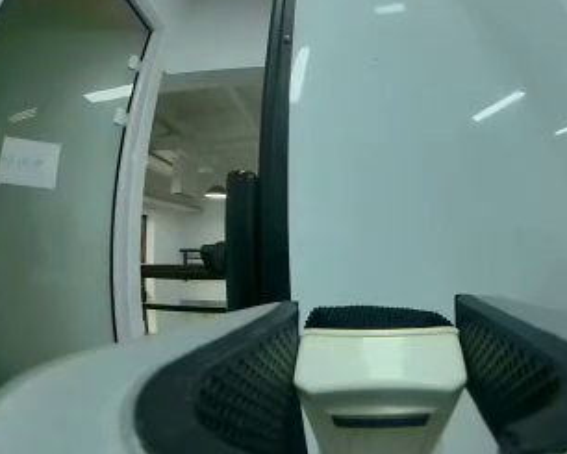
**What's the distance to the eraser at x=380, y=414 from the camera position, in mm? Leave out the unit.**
73

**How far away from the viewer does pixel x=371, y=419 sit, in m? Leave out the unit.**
0.07

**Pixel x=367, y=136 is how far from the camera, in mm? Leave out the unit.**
191

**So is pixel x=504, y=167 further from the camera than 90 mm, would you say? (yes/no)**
yes

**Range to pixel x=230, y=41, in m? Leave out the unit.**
1.58

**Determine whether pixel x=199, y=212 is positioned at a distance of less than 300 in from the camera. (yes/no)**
yes

